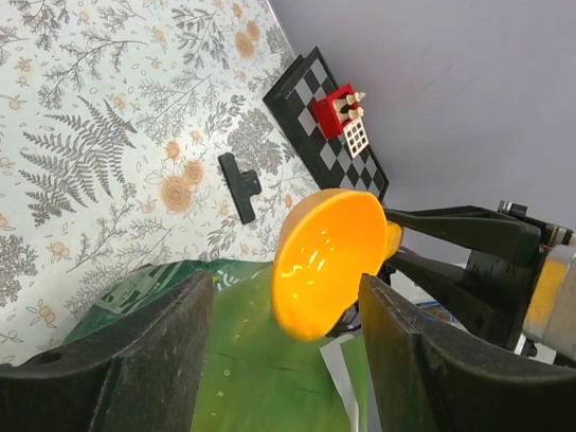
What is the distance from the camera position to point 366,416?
0.226m

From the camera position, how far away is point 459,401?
2.43 inches

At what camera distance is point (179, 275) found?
15.39 inches

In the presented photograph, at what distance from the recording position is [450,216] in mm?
273

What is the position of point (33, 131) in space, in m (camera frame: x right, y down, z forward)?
(-0.245, -0.081, 0.400)

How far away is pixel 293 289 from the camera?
0.647 ft

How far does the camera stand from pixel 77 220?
42.0cm

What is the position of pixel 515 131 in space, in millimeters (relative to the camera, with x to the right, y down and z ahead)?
(380, -141, 694)

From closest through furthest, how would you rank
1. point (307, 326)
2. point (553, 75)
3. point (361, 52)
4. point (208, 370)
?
point (307, 326), point (208, 370), point (553, 75), point (361, 52)

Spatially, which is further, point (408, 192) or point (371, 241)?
point (408, 192)

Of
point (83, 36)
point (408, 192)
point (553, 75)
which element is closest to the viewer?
point (83, 36)

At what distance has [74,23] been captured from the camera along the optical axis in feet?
1.468

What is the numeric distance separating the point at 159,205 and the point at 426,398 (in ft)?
1.501

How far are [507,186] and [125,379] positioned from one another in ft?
2.683

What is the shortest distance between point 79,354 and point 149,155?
1.477 feet

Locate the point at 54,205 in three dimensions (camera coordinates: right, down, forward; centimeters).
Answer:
(-22.8, -1.0, 40.5)

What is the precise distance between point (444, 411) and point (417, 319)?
30 millimetres

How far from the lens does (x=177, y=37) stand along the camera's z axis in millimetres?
552

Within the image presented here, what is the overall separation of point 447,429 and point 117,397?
5.5cm

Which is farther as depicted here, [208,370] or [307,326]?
[208,370]

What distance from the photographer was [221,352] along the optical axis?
11.41 inches

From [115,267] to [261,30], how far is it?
0.455 m
